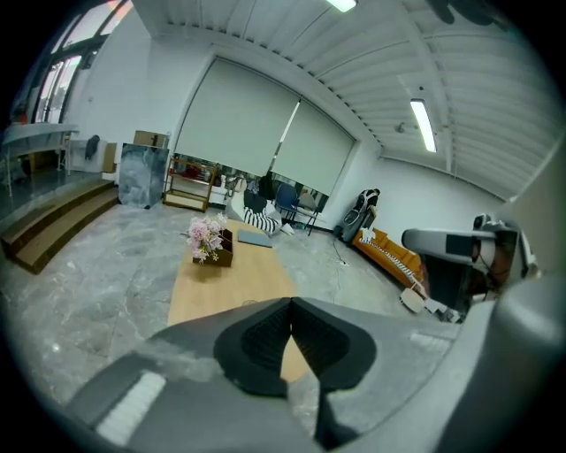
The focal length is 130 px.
### Which is closest to the camera between the table @ (222, 284) and the spot at (321, 226)? Answer in JSON.
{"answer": "table @ (222, 284)"}

### Which is closer: the spot at (352, 256), the spot at (229, 174)? Answer in JSON.
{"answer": "spot at (229, 174)"}

### Judging from the image, how far is the table @ (222, 284) from the spot at (290, 126) (m)? Answer in JSON.
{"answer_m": 2.67}

